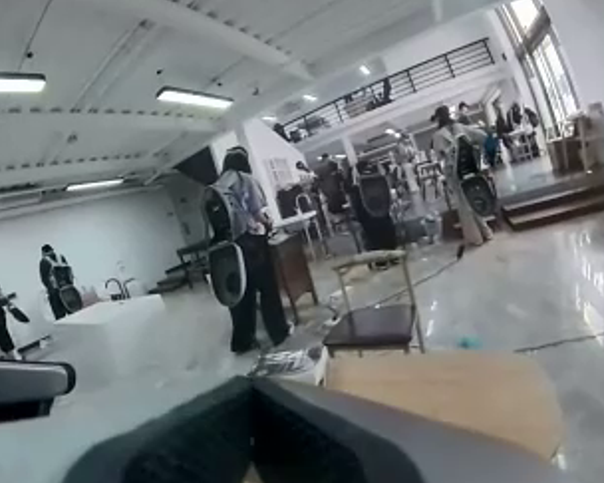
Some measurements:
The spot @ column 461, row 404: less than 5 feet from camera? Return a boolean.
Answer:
true
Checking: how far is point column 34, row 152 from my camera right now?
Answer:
10.3 feet
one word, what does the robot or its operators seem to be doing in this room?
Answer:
unclear
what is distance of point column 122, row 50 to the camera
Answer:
7.1 feet
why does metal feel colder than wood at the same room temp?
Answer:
it conducts heat away faster
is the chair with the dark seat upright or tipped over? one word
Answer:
upright
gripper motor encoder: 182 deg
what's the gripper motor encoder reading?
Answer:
The gripper motor encoder reads 182 deg.
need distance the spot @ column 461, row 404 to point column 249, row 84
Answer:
14.8 feet
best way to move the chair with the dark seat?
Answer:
lift by the frame, don't drag
